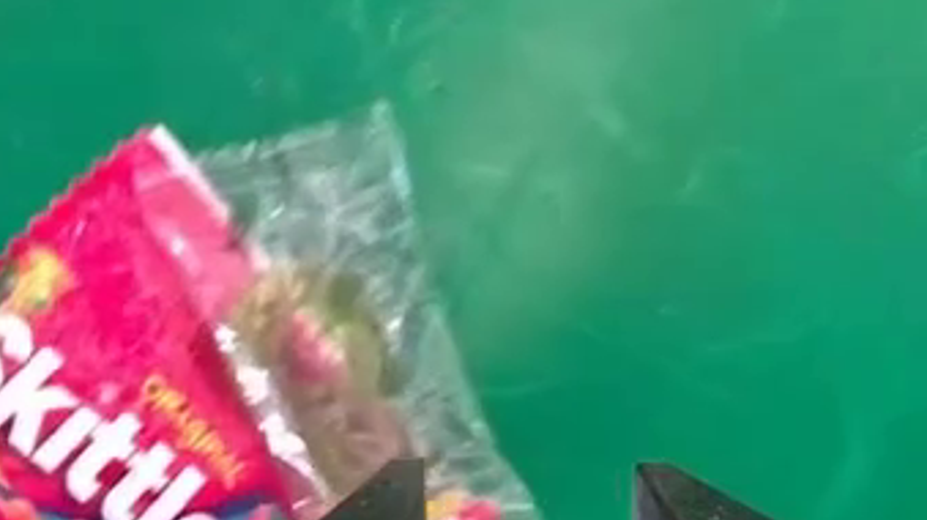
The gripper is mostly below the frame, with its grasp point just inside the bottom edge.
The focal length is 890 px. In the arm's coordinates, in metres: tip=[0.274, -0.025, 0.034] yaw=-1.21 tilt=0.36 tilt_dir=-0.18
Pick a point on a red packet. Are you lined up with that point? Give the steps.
Red packet: at (42, 431)
Spot straight below the gripper: (477, 455)
Error right in the image ≈ -0.063 m
Error up in the image ≈ 0.008 m
Image right, in the arm's axes = (cos(yaw), sin(yaw)) = (cos(-1.21), sin(-1.21)) = (0.353, -0.936)
Image up, in the arm's axes = (-sin(yaw), cos(yaw)) = (0.936, 0.353)
Move = error right * image right + error up * image up = -0.063 * (0.353, -0.936) + 0.008 * (0.936, 0.353) = (-0.015, 0.062) m
Target = tip + move = (0.274, -0.025) + (-0.015, 0.062) = (0.259, 0.037) m
Distance to move = sqrt((-0.015)^2 + 0.062^2) = 0.064 m
Lined up (within 0.02 m)? 0.064 >= 0.02, so no
